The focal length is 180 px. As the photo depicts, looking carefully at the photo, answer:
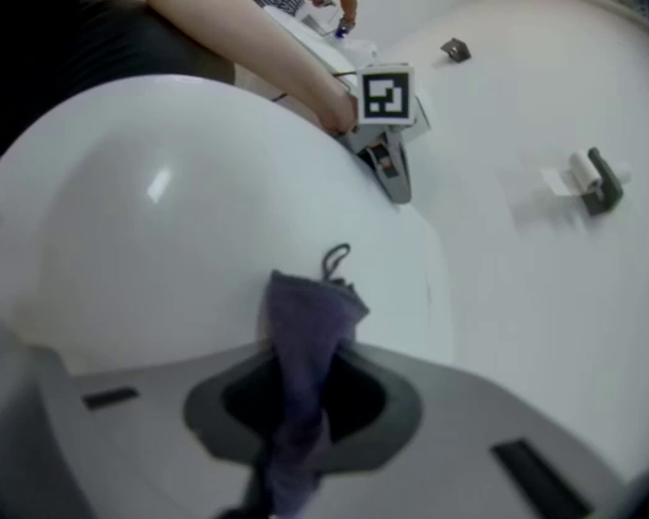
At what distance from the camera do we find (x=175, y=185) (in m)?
0.080

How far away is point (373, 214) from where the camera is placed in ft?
0.748

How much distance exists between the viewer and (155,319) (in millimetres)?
65

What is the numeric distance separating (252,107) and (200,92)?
0.153 feet

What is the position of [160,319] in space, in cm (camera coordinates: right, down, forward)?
(-7.6, 3.0, 6.7)

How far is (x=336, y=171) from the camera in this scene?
0.192 metres

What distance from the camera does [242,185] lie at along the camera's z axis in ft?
0.364

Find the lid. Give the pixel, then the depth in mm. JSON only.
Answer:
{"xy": [154, 245], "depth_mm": 70}

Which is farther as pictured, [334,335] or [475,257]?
[475,257]

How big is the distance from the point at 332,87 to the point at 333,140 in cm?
6.6

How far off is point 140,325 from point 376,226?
23.6 centimetres

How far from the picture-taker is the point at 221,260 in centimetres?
9.4

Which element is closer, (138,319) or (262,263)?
(138,319)

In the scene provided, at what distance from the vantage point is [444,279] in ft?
1.447

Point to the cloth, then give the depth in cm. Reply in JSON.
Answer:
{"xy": [306, 320], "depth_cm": 9.7}

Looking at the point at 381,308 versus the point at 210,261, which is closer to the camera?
the point at 210,261

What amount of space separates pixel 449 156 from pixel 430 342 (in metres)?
0.783

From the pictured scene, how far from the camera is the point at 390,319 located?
0.687 feet

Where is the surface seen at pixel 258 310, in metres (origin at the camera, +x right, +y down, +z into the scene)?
(-0.039, 0.031, 0.104)
